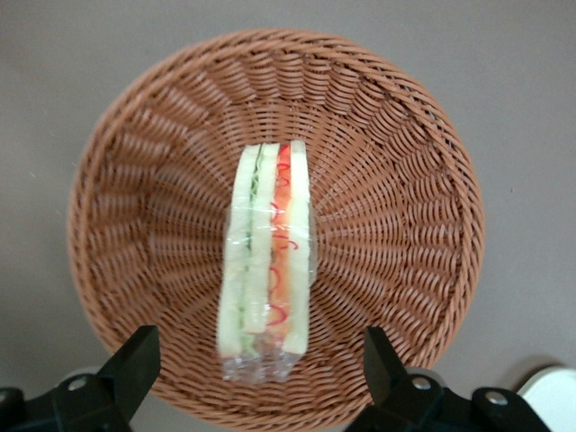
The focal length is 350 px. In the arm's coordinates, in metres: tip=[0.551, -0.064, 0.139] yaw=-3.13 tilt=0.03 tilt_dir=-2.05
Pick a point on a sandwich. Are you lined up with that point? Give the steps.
Sandwich: pixel (268, 261)
Going straight down, the gripper lands at: (266, 316)
Offset right in the image ≈ 0.000 m
Offset up in the image ≈ 0.024 m
Image right, in the arm's axes = (cos(yaw), sin(yaw)) = (cos(-3.13), sin(-3.13)) = (-1.000, -0.012)
Image up, in the arm's axes = (-sin(yaw), cos(yaw)) = (0.012, -1.000)
Move = offset right × image right + offset up × image up = 0.000 × (-1.000, -0.012) + 0.024 × (0.012, -1.000) = (0.000, -0.024) m
New position = tip + move = (0.551, -0.064) + (0.000, -0.024) = (0.551, -0.088) m
Distance to move = √(0.000² + (-0.024)²) = 0.024 m
Lined up (within 0.02 m)? 0.024 ≥ 0.02, so no
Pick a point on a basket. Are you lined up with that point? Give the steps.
Basket: pixel (135, 207)
Going straight down, the gripper lands at: (266, 316)
Offset right in the image ≈ -0.109 m
Offset up in the image ≈ 0.047 m
Image right, in the arm's axes = (cos(yaw), sin(yaw)) = (cos(-3.13), sin(-3.13)) = (-1.000, -0.012)
Image up, in the arm's axes = (-sin(yaw), cos(yaw)) = (0.012, -1.000)
Move = offset right × image right + offset up × image up = -0.109 × (-1.000, -0.012) + 0.047 × (0.012, -1.000) = (0.110, -0.046) m
New position = tip + move = (0.551, -0.064) + (0.110, -0.046) = (0.661, -0.110) m
Distance to move = √(0.110² + (-0.046)²) = 0.119 m
Lined up (within 0.02 m)? 0.119 ≥ 0.02, so no
